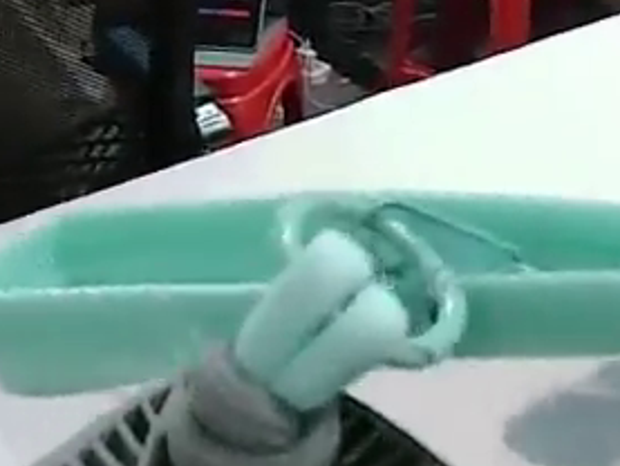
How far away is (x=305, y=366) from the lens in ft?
0.326

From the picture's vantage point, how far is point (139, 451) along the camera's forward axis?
107 mm

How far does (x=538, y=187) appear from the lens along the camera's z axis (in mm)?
518

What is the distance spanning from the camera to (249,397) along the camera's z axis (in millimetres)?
103

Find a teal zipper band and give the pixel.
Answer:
(612, 301)

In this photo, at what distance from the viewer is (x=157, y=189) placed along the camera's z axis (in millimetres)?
561

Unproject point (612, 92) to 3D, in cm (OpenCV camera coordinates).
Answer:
(17.4, -8.1, 58.8)

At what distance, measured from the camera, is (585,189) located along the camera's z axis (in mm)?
512

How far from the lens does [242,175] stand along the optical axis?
22.10 inches

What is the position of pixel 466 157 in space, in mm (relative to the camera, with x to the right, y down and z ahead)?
(85, -41, 549)

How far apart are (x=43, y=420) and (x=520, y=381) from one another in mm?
194

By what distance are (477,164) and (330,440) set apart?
0.448 metres

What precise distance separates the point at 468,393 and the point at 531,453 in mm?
39

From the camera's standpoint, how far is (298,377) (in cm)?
10.0
